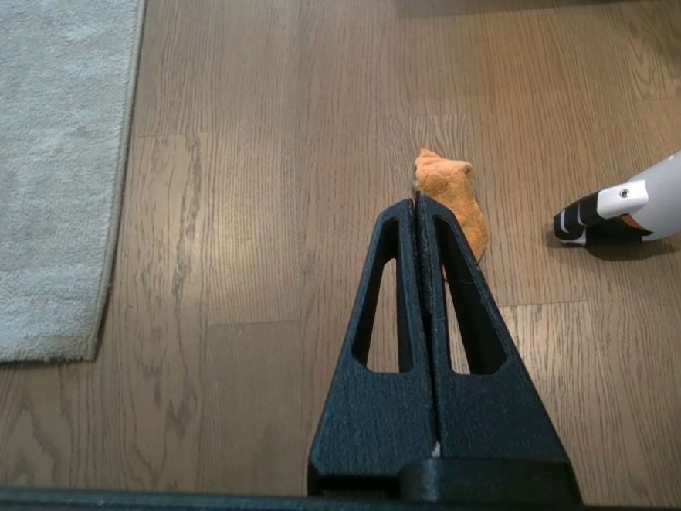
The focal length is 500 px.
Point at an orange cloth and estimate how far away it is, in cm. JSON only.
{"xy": [443, 175], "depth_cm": 65.8}
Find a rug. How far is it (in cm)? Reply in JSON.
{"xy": [11, 26], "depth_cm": 85.1}
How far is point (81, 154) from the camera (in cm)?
75.8
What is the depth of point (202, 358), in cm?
65.3
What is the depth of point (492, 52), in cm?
79.2
